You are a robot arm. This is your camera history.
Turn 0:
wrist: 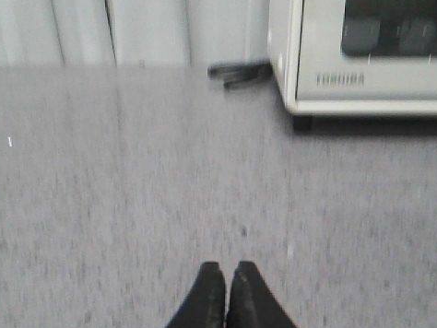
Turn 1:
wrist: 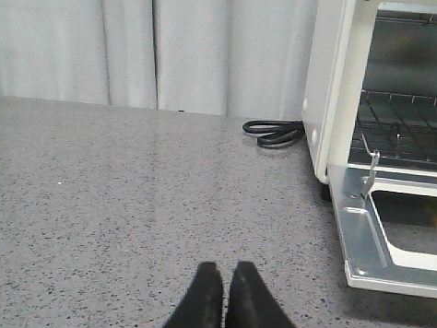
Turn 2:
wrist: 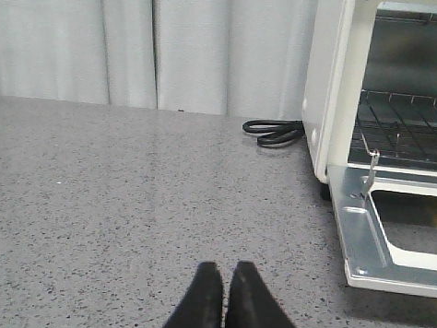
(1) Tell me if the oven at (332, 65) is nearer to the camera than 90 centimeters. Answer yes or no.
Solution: Yes
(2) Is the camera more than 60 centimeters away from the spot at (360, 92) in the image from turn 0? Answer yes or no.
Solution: No
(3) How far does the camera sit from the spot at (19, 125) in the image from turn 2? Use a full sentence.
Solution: The distance from the camera to the spot at (19, 125) in the image from turn 2 is 57.8 centimeters.
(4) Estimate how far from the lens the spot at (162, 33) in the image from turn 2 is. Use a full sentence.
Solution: The estimated depth of the spot at (162, 33) in the image from turn 2 from the camera is 63.9 centimeters.
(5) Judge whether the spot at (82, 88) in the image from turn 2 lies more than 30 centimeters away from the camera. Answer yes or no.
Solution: Yes
